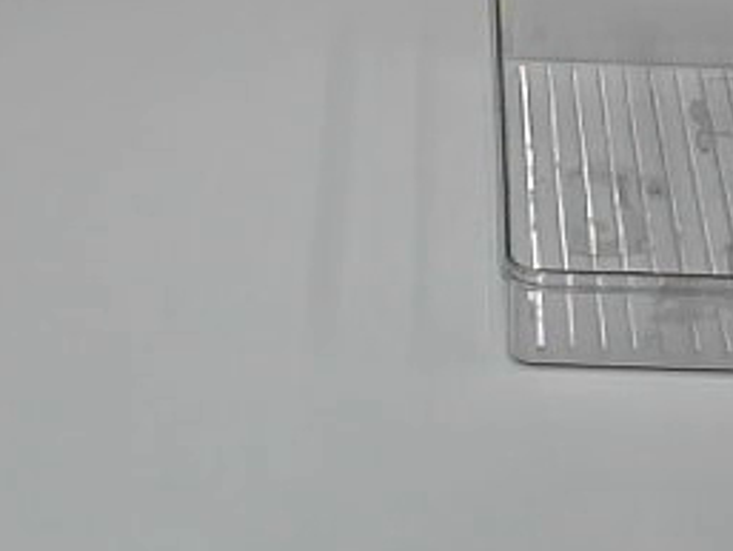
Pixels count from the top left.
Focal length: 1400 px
The camera depth at point (x=4, y=246) is 50.9 cm.
Seen from the camera, point (x=266, y=212) lies at a depth of 52.6 cm.
From point (x=32, y=109) to point (x=4, y=246) it is 7.6 cm.
The distance from the camera to point (x=118, y=95) is 57.0 cm.
